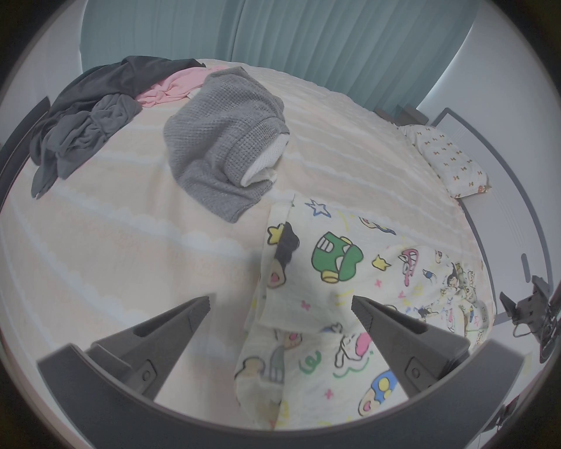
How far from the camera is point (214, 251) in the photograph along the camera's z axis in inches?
4.71

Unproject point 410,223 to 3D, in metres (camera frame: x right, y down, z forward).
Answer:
(0.237, -0.001, 0.221)

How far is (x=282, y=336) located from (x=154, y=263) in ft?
0.374

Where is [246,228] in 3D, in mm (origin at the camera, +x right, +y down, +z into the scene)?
(-31, 4, 140)

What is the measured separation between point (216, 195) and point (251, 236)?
5.0 cm

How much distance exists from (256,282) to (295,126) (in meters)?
0.295

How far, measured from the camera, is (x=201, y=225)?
0.127m

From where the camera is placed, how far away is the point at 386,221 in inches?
7.73

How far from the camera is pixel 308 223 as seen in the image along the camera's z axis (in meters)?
0.133

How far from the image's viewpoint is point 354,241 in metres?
0.138

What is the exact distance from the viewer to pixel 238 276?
0.115 metres

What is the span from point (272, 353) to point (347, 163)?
288 millimetres

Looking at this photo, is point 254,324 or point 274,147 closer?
point 254,324

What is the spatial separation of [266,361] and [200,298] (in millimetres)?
61

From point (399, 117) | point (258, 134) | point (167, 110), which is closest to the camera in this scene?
point (258, 134)

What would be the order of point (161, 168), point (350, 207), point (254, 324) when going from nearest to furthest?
point (254, 324) → point (161, 168) → point (350, 207)

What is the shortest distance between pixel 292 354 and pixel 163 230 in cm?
14.3

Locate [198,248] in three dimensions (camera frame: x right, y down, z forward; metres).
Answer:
(-0.067, 0.020, 0.116)

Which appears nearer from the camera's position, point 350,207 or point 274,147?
point 274,147

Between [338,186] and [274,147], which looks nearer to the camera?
[274,147]

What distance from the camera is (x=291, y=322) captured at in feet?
0.311

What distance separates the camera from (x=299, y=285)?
0.364 feet

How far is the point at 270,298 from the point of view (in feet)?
0.327
